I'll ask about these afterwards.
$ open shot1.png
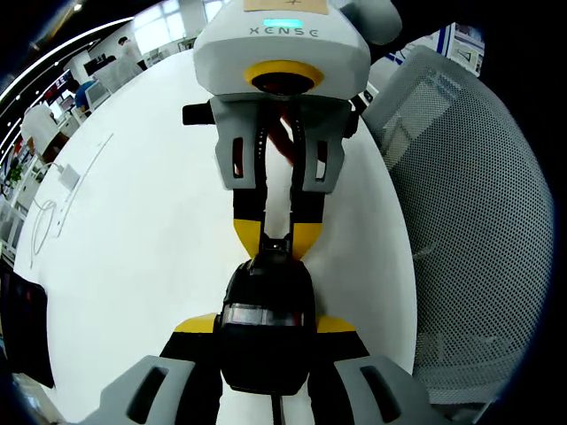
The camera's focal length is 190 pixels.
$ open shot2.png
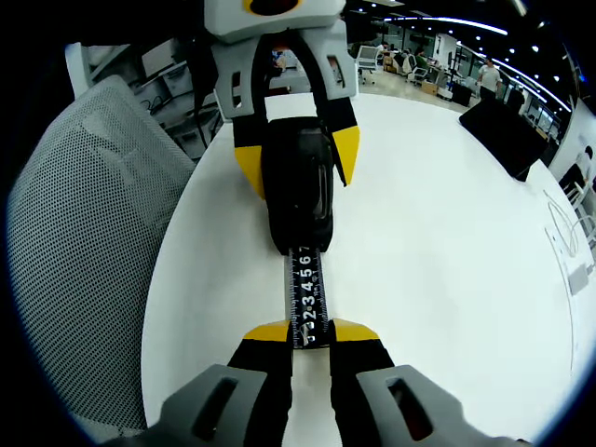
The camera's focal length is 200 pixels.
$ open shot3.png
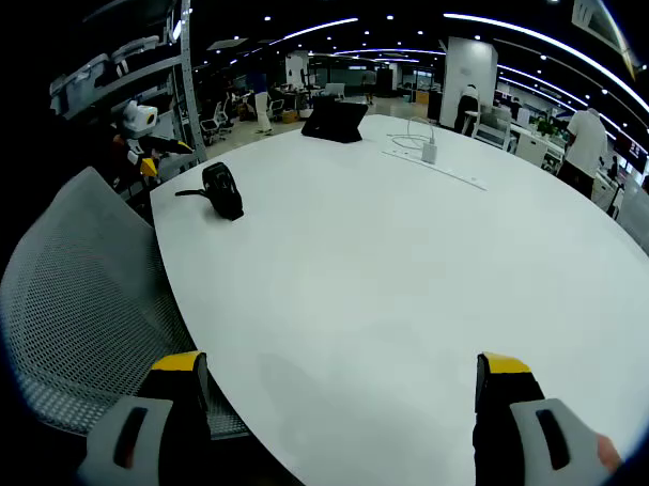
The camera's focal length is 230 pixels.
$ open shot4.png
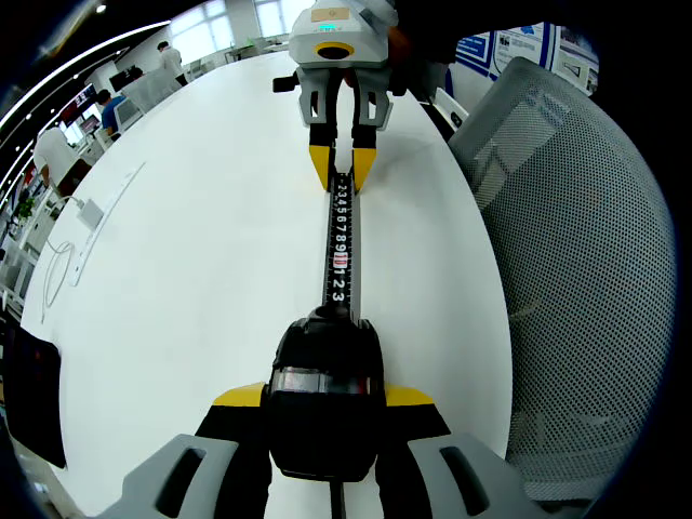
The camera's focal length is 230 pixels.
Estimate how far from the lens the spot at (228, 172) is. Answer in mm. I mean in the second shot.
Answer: 225
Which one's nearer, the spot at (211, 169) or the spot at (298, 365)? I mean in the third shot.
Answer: spot at (298, 365)
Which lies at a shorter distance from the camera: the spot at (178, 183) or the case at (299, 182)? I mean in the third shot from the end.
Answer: case at (299, 182)
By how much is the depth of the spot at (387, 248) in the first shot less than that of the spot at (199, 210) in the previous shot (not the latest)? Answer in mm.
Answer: 241
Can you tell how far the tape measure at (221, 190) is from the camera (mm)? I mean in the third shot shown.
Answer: 343
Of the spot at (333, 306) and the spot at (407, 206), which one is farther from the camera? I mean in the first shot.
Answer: spot at (407, 206)
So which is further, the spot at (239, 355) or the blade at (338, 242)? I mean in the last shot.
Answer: blade at (338, 242)
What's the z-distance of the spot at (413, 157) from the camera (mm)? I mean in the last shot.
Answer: 253
